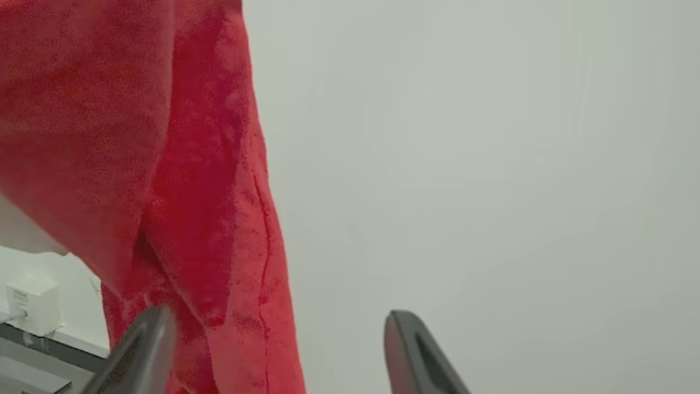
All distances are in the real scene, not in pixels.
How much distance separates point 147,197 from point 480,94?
52.8cm

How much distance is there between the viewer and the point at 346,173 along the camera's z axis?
68.5cm

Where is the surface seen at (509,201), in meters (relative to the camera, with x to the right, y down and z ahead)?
(0.173, 0.007, 0.624)

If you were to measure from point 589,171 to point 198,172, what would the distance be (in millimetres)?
535

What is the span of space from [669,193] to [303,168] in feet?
1.310

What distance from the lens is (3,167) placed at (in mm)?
115

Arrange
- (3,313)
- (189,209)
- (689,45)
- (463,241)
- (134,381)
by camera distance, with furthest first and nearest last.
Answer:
(3,313) → (463,241) → (689,45) → (189,209) → (134,381)

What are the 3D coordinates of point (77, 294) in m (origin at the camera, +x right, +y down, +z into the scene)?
(-0.492, 0.171, 0.902)

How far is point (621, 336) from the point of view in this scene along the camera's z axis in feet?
1.991

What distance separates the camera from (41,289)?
90.0 centimetres

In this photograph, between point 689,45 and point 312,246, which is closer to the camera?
point 689,45

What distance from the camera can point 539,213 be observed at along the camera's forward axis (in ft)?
2.022

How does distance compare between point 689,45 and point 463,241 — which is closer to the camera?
point 689,45

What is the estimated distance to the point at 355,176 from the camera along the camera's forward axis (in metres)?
0.681

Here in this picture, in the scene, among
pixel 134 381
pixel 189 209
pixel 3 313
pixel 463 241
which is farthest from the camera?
pixel 3 313

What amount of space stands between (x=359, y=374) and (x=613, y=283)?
1.105 feet

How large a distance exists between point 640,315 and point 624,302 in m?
0.021

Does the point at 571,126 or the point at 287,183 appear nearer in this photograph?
the point at 571,126

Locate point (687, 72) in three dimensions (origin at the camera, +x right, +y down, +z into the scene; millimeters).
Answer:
(307, -111, 549)

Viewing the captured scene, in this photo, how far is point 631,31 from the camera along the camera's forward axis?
1.837ft

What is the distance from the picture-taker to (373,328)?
71.2 centimetres

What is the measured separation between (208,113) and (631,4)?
532 millimetres

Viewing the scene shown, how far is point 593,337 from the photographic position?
61.7 centimetres
